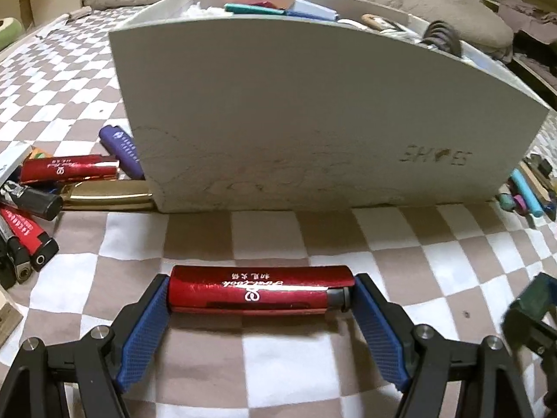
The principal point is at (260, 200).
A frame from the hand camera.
Roughly where is the red lighter relative to the camera, in cm? Use x right, y down, z forward for the axes and give x, y, z. -> [0.1, 3.4, 10.4]
